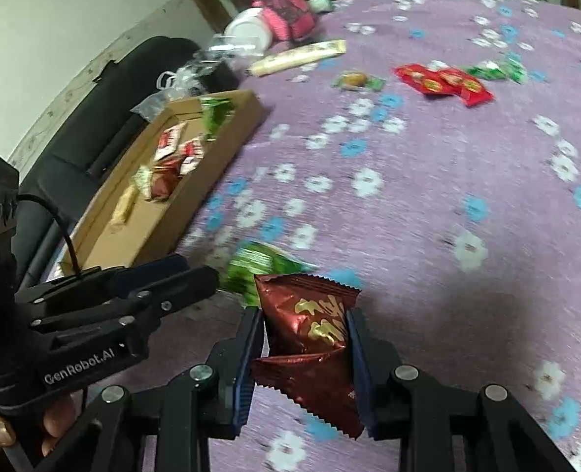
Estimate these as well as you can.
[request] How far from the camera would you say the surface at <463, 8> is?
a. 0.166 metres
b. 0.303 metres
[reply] b
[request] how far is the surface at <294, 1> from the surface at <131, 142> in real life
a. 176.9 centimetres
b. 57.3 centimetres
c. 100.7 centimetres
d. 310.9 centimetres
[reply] c
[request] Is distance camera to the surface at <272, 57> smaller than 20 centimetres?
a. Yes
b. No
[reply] b
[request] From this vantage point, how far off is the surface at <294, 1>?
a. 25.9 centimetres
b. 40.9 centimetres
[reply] b
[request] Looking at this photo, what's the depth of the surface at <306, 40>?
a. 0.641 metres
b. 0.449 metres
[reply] b
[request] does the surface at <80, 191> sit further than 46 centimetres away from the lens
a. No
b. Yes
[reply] b
